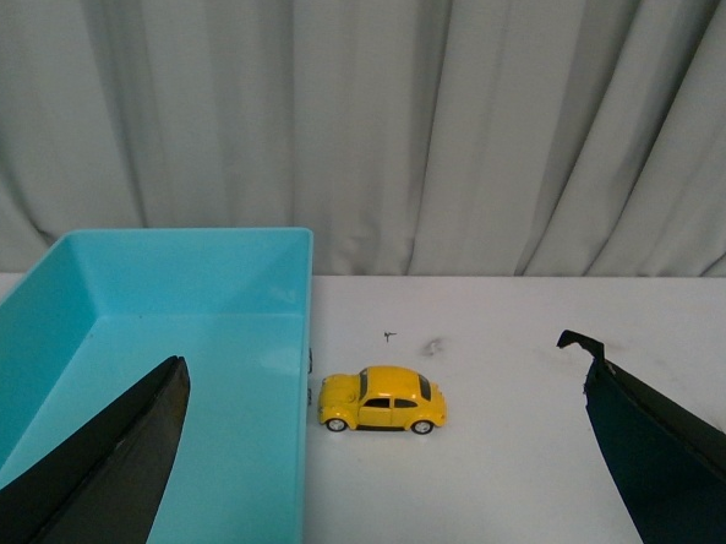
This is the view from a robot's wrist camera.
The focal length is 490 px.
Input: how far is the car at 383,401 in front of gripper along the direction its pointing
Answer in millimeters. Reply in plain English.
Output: 197 mm forward.
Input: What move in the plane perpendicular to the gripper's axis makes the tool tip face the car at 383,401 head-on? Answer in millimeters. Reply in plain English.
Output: Slide 31 mm to the right and 219 mm down.
